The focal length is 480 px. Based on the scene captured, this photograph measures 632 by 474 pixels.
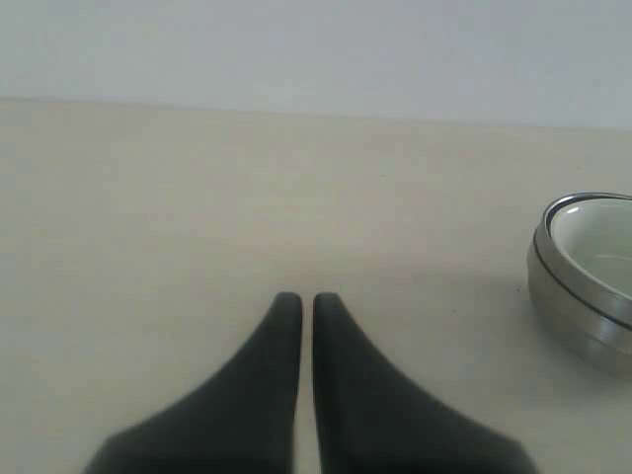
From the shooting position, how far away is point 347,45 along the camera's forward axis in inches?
24.99

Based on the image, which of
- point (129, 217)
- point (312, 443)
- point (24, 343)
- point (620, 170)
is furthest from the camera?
point (620, 170)

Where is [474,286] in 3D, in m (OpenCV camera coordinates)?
(0.129, 0.058, 0.394)

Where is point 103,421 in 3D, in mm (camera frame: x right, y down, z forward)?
(-123, 120, 287)

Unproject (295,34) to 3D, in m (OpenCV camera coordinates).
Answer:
(-0.024, -0.233, 0.627)

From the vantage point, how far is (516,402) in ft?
1.006

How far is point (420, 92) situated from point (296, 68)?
173mm

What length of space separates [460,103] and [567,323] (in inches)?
16.59

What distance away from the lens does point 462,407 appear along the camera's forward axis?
0.995 ft

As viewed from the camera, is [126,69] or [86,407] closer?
[86,407]

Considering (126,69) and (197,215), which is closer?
(197,215)

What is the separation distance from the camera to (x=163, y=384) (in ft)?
1.012

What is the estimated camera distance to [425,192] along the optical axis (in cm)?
51.8

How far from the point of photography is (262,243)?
1.418 ft

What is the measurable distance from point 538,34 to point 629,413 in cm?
48.4

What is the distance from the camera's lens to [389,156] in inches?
23.16

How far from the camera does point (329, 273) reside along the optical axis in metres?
0.402

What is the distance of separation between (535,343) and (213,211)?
29.9 centimetres

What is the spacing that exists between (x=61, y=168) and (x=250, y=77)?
0.873 ft

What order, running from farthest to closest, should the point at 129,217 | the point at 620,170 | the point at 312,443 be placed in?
the point at 620,170 > the point at 129,217 > the point at 312,443

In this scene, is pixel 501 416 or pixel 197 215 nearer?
pixel 501 416

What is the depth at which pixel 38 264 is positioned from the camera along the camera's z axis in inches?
15.71

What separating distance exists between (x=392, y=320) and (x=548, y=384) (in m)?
0.108
